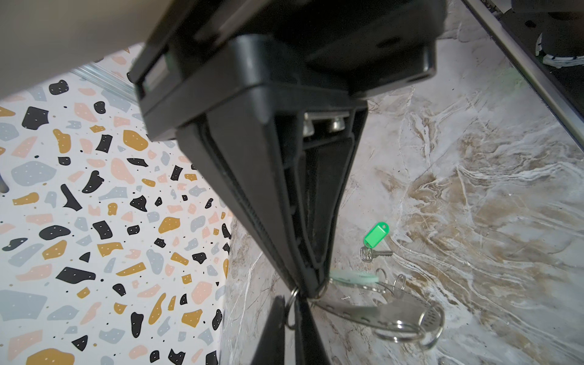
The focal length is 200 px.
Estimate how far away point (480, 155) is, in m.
0.278
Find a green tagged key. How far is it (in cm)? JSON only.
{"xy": [380, 231], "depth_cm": 34.1}
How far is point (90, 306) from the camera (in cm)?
43.8
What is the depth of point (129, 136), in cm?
59.9
